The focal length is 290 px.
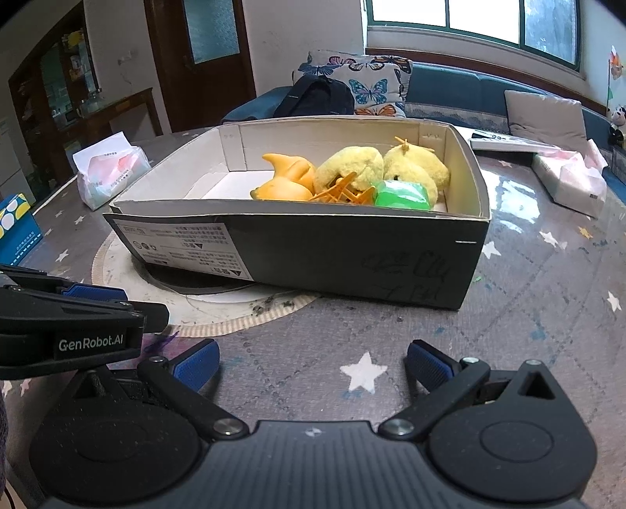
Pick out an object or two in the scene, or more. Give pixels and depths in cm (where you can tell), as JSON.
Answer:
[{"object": "chicks", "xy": [391, 165], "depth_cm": 23.1}, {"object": "green toy", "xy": [401, 194], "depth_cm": 18.2}, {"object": "dolphin", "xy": [299, 170], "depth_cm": 23.1}, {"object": "remote", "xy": [480, 136]}, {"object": "blue carton", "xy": [16, 225]}]

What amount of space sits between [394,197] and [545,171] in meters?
0.289

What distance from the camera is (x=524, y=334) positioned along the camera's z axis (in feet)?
0.503

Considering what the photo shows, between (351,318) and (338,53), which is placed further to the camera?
(338,53)

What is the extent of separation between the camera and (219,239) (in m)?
0.174

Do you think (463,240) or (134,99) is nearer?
(463,240)

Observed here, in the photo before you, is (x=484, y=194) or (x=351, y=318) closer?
(x=484, y=194)

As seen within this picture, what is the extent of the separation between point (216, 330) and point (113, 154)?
1.269ft

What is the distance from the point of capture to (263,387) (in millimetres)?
152

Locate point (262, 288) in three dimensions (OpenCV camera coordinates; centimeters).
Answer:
(-3.6, 1.2, 21.0)

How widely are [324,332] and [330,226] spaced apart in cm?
6.6

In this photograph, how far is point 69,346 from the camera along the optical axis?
0.069m

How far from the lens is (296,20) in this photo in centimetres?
136.4

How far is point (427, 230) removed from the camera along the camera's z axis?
0.136m

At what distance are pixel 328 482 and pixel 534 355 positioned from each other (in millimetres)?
173

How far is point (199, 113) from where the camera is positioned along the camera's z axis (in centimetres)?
211.0

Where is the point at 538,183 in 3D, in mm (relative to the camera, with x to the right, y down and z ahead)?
(310, -121, 298)

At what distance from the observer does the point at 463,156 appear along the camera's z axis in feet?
0.626
